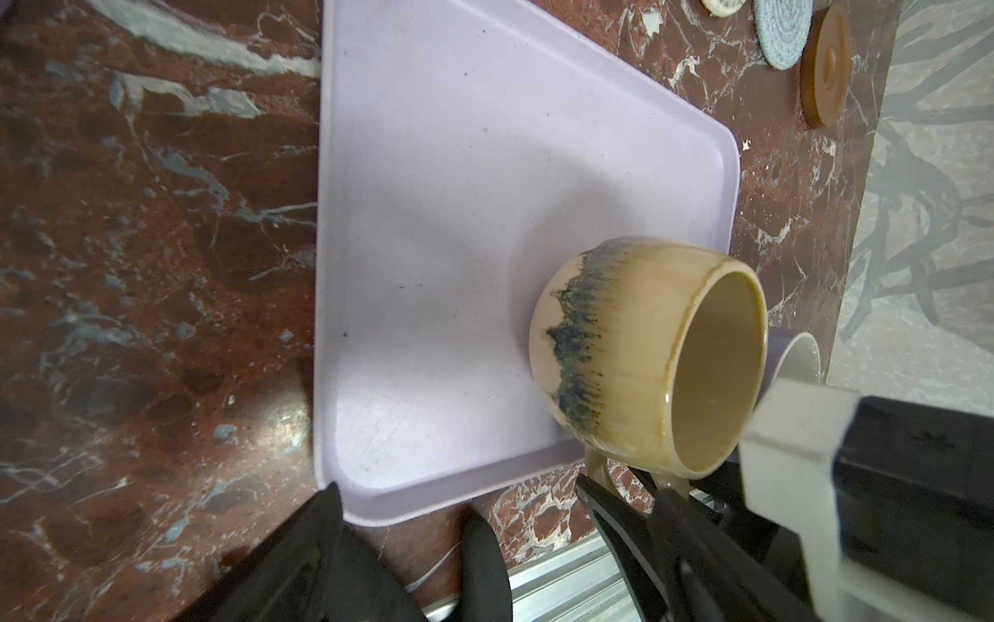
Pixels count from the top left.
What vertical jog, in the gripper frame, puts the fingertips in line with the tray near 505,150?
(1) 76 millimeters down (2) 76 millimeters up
2
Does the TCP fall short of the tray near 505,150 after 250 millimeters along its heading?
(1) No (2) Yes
1
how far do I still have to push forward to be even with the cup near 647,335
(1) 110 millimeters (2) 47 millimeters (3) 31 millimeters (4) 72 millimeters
2
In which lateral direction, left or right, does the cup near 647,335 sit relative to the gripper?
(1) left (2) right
2
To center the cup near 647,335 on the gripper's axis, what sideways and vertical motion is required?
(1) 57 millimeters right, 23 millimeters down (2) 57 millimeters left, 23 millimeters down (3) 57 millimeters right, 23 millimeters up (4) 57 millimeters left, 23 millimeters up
3
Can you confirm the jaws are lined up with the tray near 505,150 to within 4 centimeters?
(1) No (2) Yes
1
